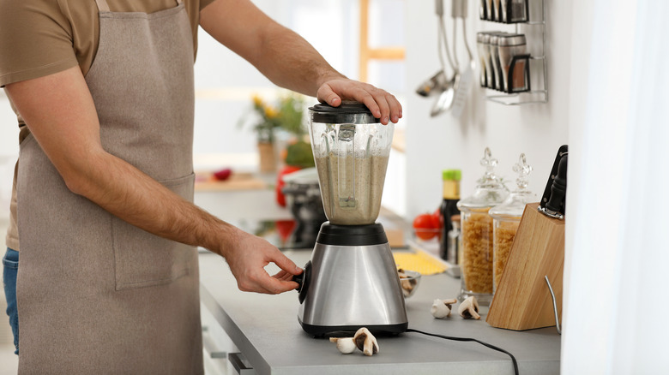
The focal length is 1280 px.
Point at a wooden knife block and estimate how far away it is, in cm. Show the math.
Position in the image: (530, 274)
Opposite edges: (516, 330), (546, 216)
Size in the image = √((546 - 516)² + (330 - 216)²) = 118 px
Real size ≈ 19.7 cm
Depth = focal length × real size / size in the image = 1280 × 19.7 / 118 = 213.7 cm
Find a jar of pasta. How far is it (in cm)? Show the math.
Position in the image: (479, 233)
Opposite edges: (479, 303), (488, 149)
Size in the image = √((488 - 479)² + (303 - 149)²) = 154 px
Real size ≈ 29.1 cm
Depth = focal length × real size / size in the image = 1280 × 29.1 / 154 = 241.9 cm
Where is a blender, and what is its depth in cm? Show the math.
Position in the image: (350, 229)
Opposite edges: (348, 102), (352, 331)
Size in the image = √((352 - 348)² + (331 - 102)²) = 229 px
Real size ≈ 37.9 cm
Depth = focal length × real size / size in the image = 1280 × 37.9 / 229 = 211.8 cm
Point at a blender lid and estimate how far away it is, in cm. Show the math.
Position in the image: (342, 113)
Opposite edges: (310, 111), (380, 120)
Size in the image = √((380 - 310)² + (120 - 111)²) = 71 px
Real size ≈ 11.6 cm
Depth = focal length × real size / size in the image = 1280 × 11.6 / 71 = 209.1 cm
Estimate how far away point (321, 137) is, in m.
2.142
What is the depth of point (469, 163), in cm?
310.8
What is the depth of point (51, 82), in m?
2.077
